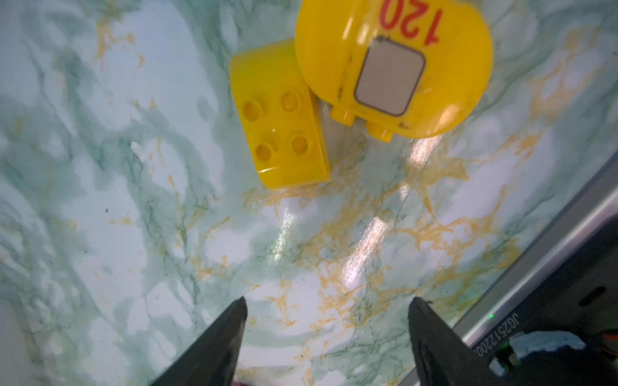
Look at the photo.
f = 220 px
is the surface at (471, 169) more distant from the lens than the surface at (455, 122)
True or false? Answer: True.
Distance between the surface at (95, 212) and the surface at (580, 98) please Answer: Somewhere around 26.9 cm.
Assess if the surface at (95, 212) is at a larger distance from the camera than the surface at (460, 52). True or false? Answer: True.
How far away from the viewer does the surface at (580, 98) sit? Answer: That's 9.3 cm.
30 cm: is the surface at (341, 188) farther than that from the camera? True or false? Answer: False.
